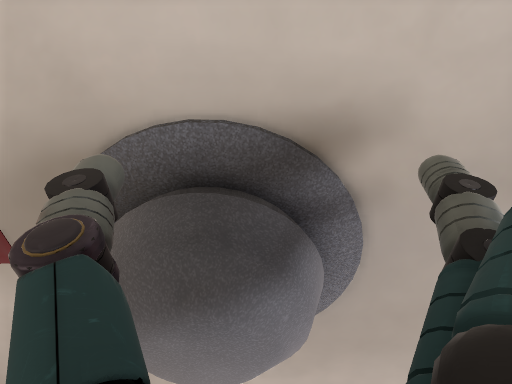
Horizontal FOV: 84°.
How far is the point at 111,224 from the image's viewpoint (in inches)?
6.14

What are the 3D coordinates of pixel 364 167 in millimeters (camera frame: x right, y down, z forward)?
(105, -24, 277)

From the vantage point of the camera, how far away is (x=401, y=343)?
0.45 m

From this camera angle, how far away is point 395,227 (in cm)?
31.9

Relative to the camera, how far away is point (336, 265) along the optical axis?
1.090ft

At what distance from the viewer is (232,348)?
0.785ft

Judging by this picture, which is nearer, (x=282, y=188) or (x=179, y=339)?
(x=179, y=339)

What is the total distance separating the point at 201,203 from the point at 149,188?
6.7cm

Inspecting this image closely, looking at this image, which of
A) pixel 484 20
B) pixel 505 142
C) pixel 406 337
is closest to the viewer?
pixel 484 20

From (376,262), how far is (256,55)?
274 mm

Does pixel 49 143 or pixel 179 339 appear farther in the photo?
pixel 49 143

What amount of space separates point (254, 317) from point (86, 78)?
23.8 cm

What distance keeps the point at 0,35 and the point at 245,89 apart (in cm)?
19.2

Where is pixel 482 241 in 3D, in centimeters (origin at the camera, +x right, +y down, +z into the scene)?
(9.6, 2.1, 12.1)

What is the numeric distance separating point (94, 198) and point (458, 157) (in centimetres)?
30.4

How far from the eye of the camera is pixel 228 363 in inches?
9.98

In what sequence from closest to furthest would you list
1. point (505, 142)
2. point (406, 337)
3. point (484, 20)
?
point (484, 20) → point (505, 142) → point (406, 337)

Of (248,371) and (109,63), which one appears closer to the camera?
(109,63)

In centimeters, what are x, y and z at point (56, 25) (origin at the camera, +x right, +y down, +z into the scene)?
(-15.0, -12.5, 21.5)

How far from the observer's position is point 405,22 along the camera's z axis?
0.21 metres

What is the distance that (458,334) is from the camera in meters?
0.06

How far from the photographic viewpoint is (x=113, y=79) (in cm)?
23.6

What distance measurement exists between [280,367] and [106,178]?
47.0 cm
